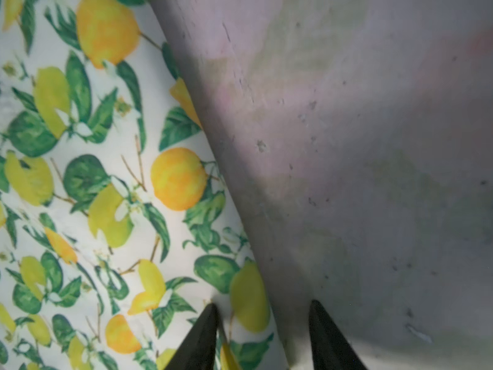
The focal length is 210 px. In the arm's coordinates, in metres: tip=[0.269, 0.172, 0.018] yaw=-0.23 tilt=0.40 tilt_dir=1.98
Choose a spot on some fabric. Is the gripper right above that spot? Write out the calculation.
Fabric: at (103, 242)
Spot straight below the gripper: (257, 308)
Gap right in the picture ≈ -0.075 m
Gap up in the picture ≈ 0.026 m
Picture right, in the arm's axes = (cos(yaw), sin(yaw)) = (cos(-0.23), sin(-0.23)) = (0.974, -0.228)
Picture up, in the arm's axes = (-sin(yaw), cos(yaw)) = (0.228, 0.974)
Move = gap right * picture right + gap up * picture up = -0.075 * (0.974, -0.228) + 0.026 * (0.228, 0.974) = (-0.067, 0.042) m
New position = tip + move = (0.269, 0.172) + (-0.067, 0.042) = (0.202, 0.214) m
Length of the move = sqrt((-0.067)^2 + 0.042^2) = 0.079 m
Lined up (within 0.02 m)? 0.079 >= 0.02, so no
